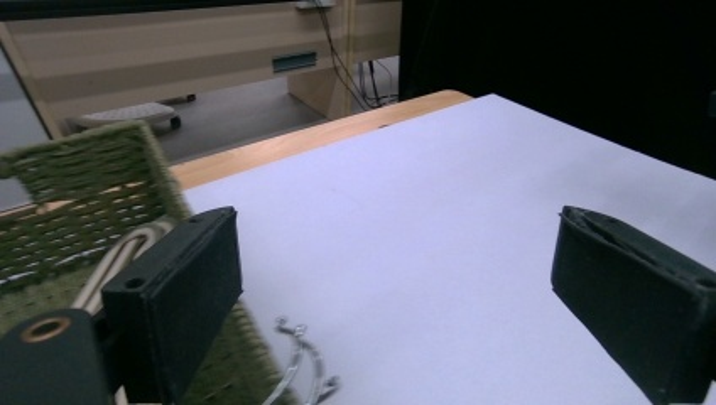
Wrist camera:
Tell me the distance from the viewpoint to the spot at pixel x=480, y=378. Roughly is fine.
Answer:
About 0.26 meters from the camera.
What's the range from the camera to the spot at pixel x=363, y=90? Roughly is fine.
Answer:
1.99 meters, roughly.
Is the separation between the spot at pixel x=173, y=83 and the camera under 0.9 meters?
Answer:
no
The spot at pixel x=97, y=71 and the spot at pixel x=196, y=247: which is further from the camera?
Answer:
That's the spot at pixel x=97, y=71.
